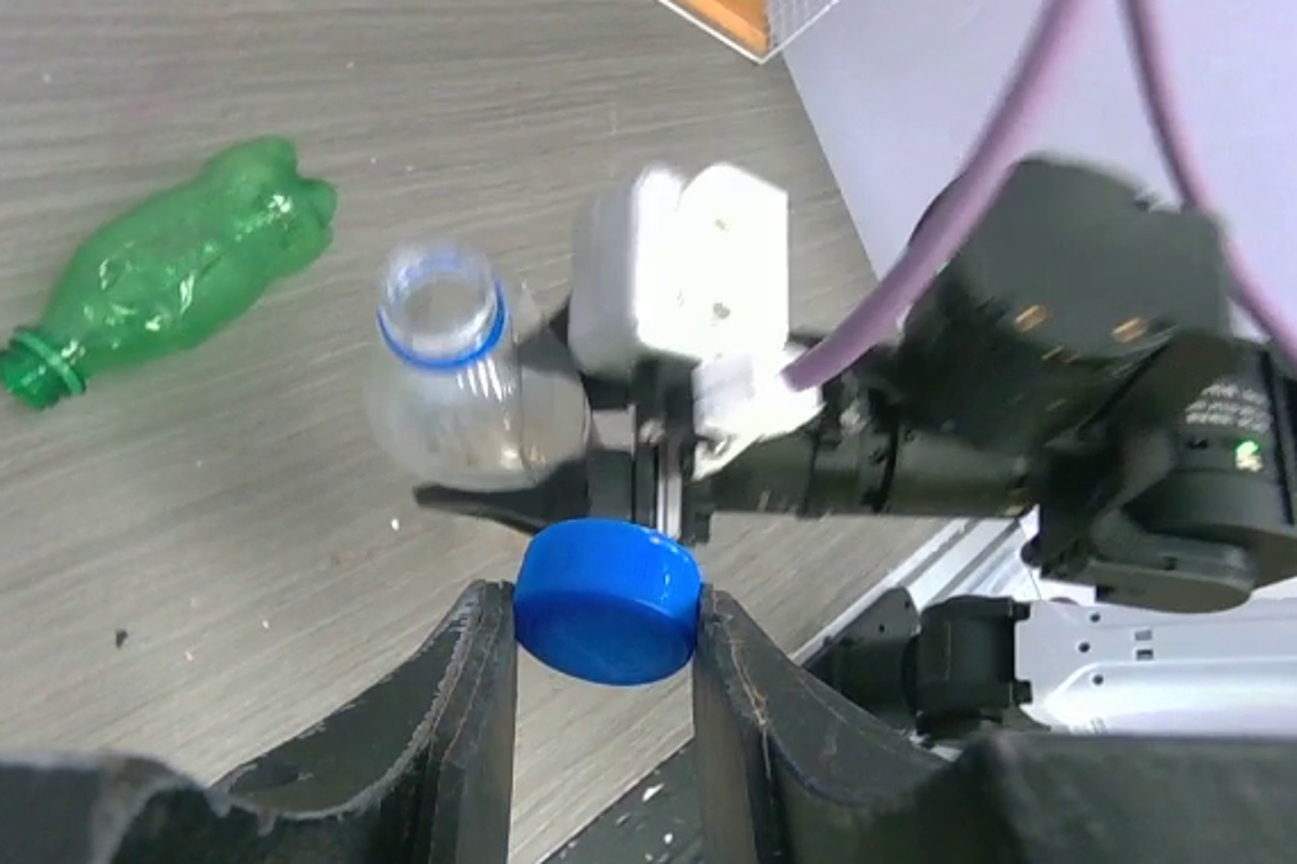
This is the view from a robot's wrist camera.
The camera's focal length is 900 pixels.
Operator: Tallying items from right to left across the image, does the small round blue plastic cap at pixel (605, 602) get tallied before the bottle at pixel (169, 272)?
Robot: Yes
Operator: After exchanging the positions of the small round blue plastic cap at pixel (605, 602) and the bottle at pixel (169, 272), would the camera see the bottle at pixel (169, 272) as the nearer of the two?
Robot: Yes
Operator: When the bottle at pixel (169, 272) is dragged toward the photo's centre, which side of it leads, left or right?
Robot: Right
